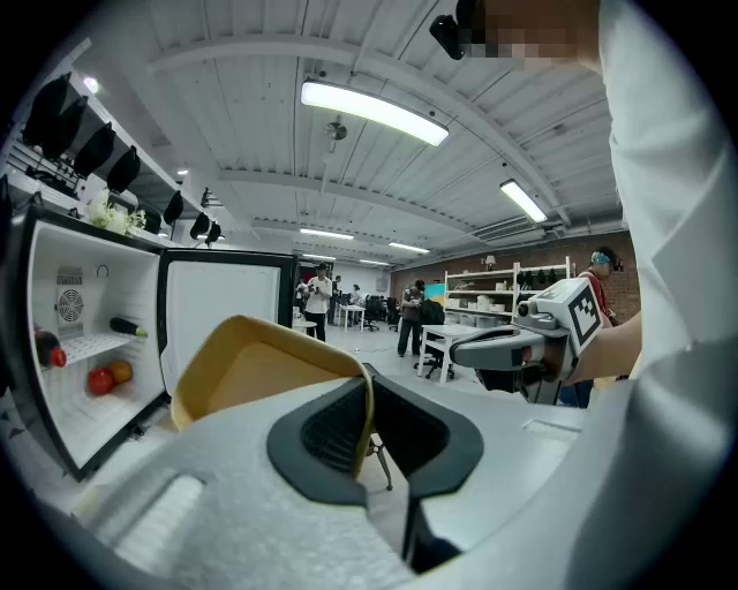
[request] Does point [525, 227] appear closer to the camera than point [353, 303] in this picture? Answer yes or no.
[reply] Yes.
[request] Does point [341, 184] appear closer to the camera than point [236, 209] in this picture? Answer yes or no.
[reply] Yes.
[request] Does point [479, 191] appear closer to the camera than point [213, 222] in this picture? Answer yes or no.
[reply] No.
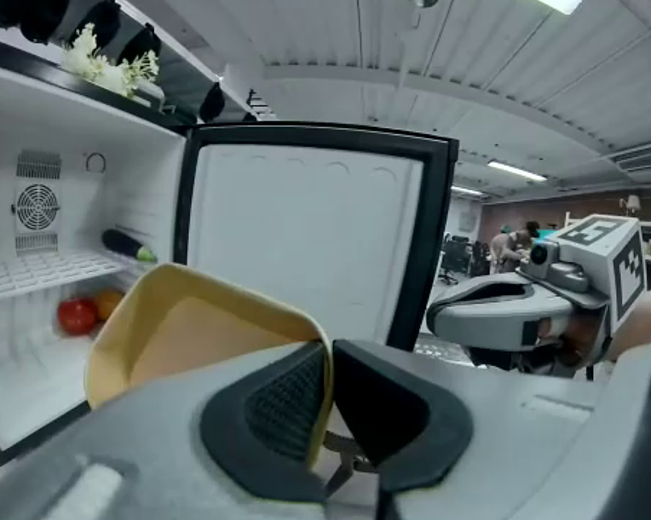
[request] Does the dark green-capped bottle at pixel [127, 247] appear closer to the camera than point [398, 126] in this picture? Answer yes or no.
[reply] Yes.
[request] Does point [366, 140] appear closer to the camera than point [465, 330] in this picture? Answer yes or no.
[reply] No.
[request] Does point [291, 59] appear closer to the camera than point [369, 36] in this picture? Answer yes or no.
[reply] No.
